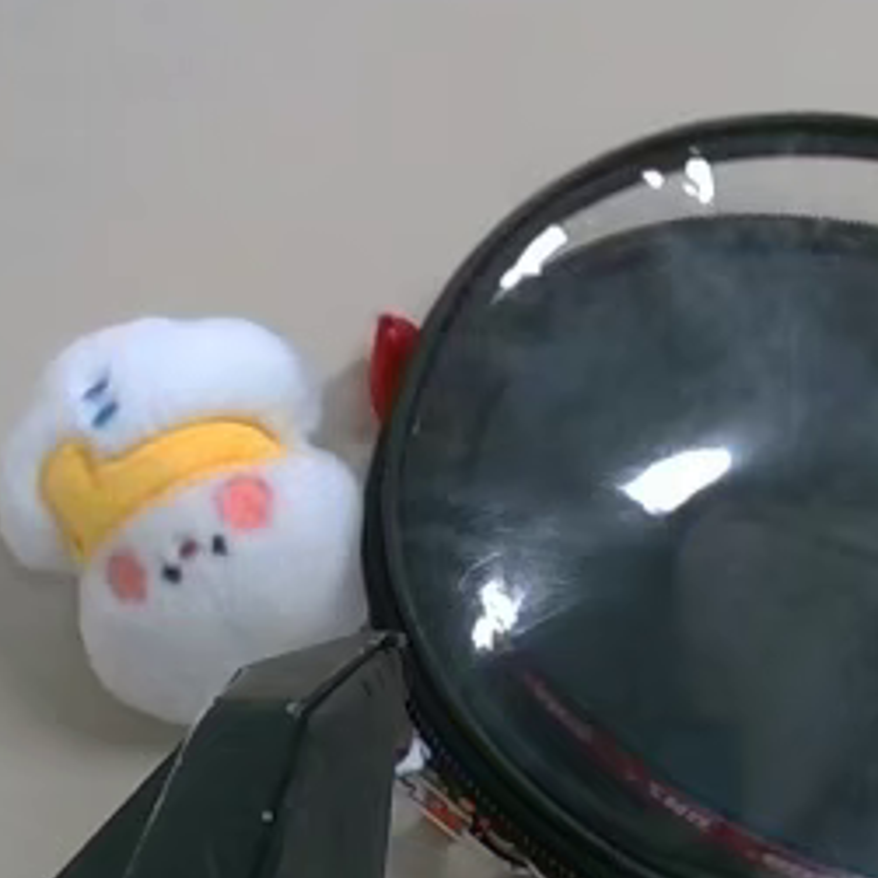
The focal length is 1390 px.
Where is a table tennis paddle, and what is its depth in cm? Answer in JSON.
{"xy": [844, 596], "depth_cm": 22.8}
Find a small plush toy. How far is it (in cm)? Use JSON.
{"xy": [187, 505], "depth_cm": 19.3}
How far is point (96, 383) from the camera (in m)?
0.209
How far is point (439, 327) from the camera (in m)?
0.236
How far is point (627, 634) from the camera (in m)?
0.219
